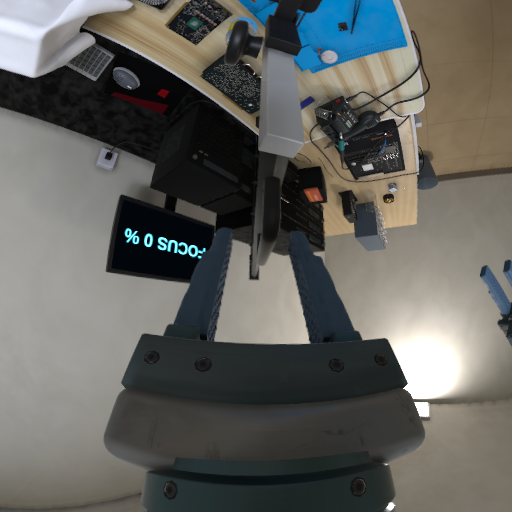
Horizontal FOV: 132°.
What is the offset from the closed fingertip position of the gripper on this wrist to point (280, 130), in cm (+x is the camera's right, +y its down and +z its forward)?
(0.6, -3.7, -9.0)

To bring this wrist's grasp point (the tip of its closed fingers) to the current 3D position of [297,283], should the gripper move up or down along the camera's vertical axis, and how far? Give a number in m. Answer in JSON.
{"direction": "down", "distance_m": 0.029}

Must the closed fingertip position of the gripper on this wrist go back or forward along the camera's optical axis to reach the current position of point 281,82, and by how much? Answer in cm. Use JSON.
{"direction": "back", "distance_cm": 8.3}

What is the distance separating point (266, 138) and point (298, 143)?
13 millimetres

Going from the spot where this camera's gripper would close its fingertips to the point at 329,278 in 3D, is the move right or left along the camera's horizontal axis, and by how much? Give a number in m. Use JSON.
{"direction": "right", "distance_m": 0.034}

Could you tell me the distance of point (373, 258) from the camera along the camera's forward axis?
2.235 meters

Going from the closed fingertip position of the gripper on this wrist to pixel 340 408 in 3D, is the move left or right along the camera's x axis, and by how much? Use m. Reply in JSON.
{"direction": "right", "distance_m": 0.017}

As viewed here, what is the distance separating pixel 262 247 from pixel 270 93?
0.300 ft

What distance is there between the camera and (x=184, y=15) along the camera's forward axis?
0.868 ft

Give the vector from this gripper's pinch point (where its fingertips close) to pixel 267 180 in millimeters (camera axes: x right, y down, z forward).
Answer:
(3, -30, -49)

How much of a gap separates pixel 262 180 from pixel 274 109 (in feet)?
0.185

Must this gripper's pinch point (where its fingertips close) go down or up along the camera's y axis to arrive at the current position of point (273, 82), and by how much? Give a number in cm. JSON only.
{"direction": "up", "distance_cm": 7.0}

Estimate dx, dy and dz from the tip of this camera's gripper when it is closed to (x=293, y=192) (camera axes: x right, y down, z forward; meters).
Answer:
(0.179, -0.296, 0.875)

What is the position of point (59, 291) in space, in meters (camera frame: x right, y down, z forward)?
(-0.751, 0.136, 0.611)

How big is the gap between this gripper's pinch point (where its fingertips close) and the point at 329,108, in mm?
593

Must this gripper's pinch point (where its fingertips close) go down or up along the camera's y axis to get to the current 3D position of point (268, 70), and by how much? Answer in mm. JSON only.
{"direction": "up", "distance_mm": 81}

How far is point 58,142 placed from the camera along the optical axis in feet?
1.939

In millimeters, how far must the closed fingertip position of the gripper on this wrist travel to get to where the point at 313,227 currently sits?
1070

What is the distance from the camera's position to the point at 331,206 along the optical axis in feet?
4.445

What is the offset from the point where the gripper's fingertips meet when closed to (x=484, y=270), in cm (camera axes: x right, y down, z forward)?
(29.0, 3.1, 1.0)
